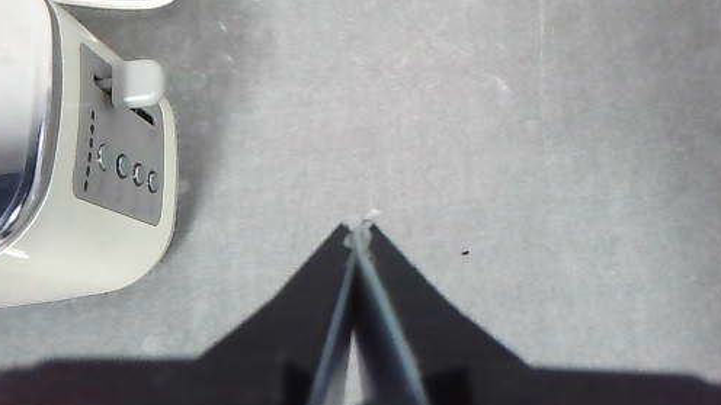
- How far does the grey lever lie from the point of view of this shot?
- Around 0.354 meters.
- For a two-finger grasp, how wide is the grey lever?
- Around 0.035 meters.
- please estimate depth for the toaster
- Around 0.300 meters.
